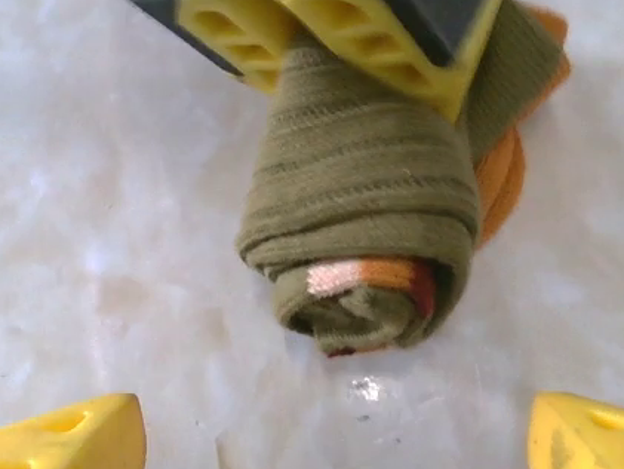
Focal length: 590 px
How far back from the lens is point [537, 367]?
About 149mm.

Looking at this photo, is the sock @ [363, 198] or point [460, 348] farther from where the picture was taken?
Point [460, 348].

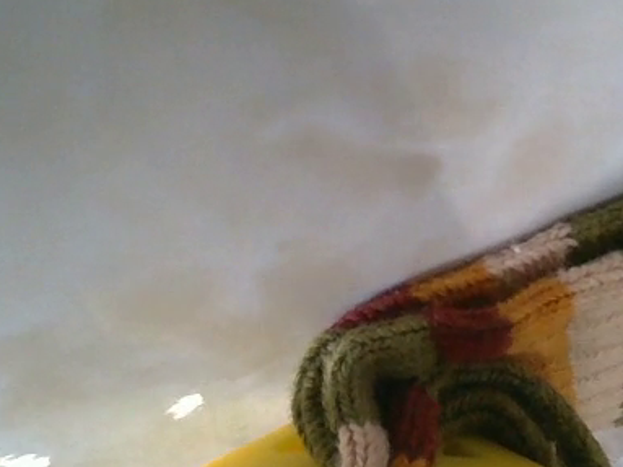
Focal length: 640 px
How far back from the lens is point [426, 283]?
About 75mm.

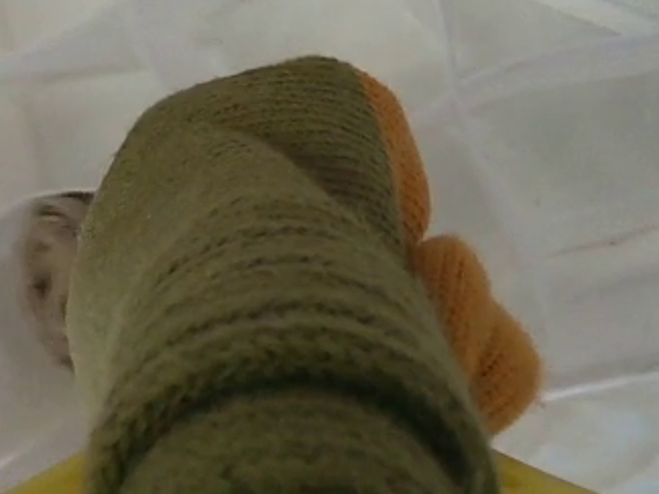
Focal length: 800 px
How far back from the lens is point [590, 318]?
About 296mm.

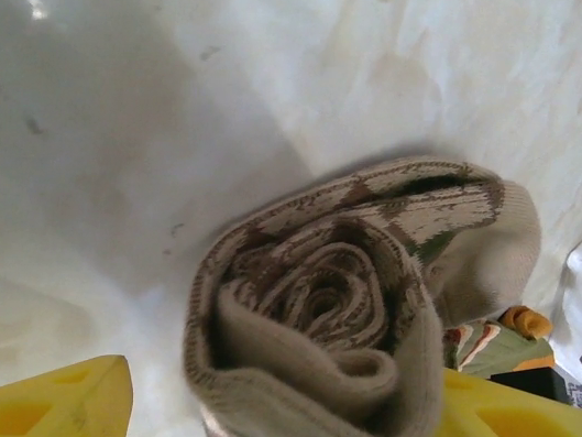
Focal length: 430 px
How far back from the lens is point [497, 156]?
About 168mm.

